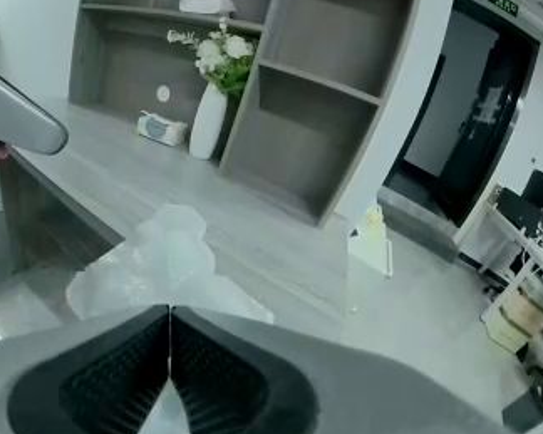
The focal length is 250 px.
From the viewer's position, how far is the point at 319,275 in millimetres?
424

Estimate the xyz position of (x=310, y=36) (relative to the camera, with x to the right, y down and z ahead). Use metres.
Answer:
(0.115, -0.396, 0.512)

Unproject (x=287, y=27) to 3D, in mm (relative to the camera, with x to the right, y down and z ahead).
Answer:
(65, -422, 506)

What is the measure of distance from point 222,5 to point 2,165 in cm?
76.9

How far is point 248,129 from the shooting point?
1.967ft

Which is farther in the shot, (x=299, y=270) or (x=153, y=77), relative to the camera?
(x=153, y=77)

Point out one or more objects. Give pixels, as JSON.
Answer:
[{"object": "wad", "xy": [156, 258]}]

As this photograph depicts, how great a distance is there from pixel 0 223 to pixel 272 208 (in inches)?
38.03

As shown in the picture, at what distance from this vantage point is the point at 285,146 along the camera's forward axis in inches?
24.91

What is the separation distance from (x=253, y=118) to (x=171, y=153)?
223mm

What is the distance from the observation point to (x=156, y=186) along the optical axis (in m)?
0.430

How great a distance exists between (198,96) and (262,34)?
0.903ft

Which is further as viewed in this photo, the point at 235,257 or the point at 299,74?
the point at 299,74

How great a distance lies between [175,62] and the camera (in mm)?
601

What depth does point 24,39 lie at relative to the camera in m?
0.657

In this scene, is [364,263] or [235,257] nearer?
[235,257]

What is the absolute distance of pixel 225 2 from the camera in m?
0.444

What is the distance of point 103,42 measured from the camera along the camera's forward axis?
1.946ft
